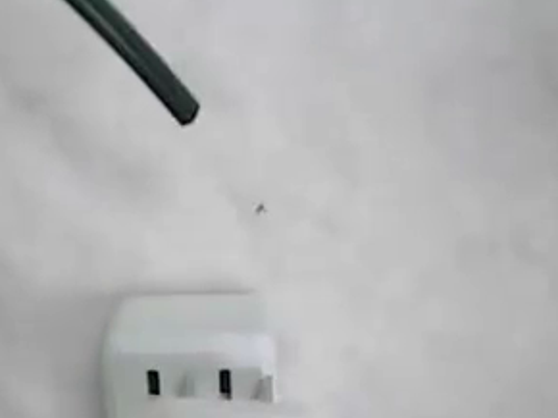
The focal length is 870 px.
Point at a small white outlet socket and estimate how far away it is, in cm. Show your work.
Location: (176, 347)
Opposite edges: (105, 386), (275, 367)
Apparent span = sqrt((275 - 105)^2 + (386 - 367)^2) = 171 px
True span: about 3.3 cm
Distance = focal length * true span / apparent span = 870 * 3.3 / 171 = 16.8 cm
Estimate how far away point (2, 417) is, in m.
0.174
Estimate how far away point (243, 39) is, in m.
0.139
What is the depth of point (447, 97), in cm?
14.6
